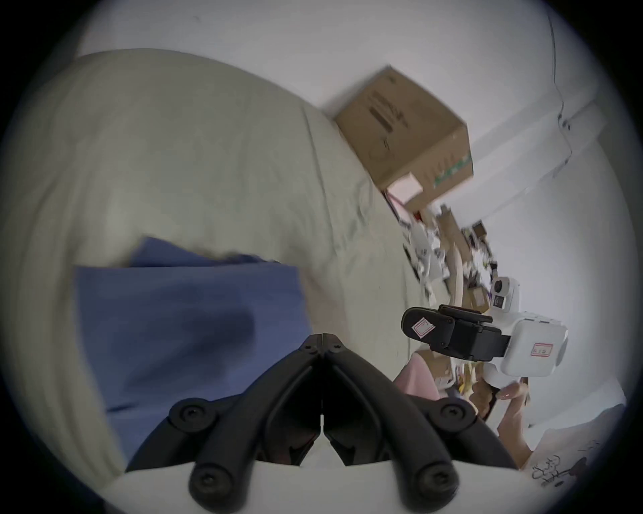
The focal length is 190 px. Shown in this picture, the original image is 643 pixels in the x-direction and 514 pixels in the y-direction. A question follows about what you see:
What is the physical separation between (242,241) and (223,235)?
0.084 feet

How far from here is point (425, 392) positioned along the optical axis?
0.999 ft

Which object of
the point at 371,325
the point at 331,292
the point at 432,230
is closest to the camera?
the point at 331,292

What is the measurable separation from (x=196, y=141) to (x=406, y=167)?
0.749m

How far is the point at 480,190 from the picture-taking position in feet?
6.519

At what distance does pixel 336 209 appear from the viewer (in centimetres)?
41.3

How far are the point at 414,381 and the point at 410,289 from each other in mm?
275

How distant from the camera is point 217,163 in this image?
0.242 meters

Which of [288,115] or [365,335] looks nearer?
[365,335]

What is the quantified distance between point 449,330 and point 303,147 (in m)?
0.519

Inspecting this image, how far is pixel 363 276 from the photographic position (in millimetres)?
376

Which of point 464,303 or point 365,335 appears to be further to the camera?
point 464,303

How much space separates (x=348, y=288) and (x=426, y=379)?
0.970 feet

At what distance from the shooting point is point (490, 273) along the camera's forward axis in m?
1.791

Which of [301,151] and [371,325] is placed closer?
[371,325]

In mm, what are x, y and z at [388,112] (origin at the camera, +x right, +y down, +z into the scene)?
(324, -704, 712)

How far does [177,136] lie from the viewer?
0.669 ft

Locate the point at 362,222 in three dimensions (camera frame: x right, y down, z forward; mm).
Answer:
(105, -93, 481)

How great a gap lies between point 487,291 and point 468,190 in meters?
1.630

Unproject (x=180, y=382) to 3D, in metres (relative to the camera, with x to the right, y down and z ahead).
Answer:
(-0.112, 0.098, 0.101)

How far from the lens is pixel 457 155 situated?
656 millimetres

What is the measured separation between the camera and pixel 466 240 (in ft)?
5.225

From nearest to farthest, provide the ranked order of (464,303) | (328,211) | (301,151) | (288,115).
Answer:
1. (328,211)
2. (301,151)
3. (288,115)
4. (464,303)
